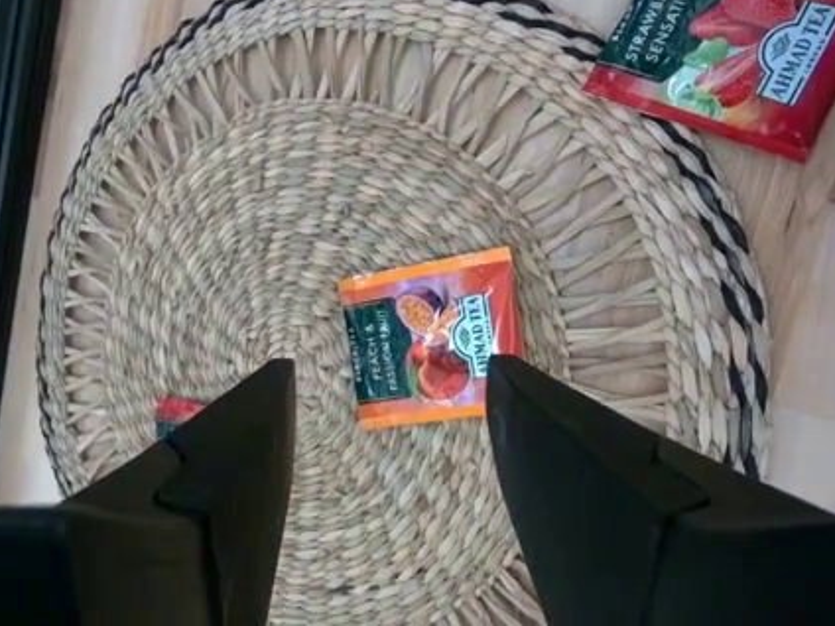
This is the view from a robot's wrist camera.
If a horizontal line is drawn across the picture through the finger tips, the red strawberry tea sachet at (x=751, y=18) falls above it.
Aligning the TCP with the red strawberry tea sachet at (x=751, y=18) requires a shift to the right.
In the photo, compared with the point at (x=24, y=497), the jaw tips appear higher.
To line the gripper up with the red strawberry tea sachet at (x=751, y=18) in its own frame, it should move 12.6 centimeters to the right and 6.4 centimeters up.
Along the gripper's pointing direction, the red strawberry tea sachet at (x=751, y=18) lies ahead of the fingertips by 12.9 centimeters.
